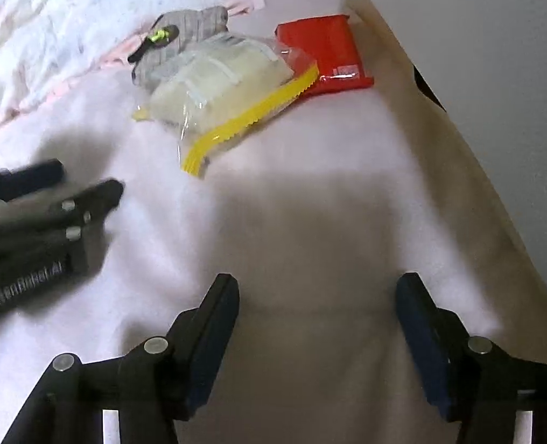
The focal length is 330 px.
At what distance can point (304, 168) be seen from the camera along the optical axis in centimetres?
15.2

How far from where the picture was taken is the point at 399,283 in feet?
0.341

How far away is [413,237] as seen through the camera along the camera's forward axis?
120 mm

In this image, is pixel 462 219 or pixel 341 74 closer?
pixel 462 219

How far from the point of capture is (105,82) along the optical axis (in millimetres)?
271

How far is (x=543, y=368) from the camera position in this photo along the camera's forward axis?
2.24 inches

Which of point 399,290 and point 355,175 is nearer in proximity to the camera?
point 399,290

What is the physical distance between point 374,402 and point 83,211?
0.493 ft

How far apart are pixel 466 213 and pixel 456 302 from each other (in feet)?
0.130

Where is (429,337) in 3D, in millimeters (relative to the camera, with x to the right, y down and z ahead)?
(40, 32, 78)

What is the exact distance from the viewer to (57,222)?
0.425 feet

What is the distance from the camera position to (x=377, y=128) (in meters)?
0.157

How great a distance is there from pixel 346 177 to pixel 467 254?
6.3 cm

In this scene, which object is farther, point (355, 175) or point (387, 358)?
point (355, 175)

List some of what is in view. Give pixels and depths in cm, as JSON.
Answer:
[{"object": "pink bedsheet", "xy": [311, 217], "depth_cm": 13.7}, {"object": "red packet", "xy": [327, 50], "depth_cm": 19.7}]

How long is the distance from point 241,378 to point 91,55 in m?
0.342

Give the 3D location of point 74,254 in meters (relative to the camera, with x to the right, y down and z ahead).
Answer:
(-0.085, 0.015, 0.123)

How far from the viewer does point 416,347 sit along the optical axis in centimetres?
8.7
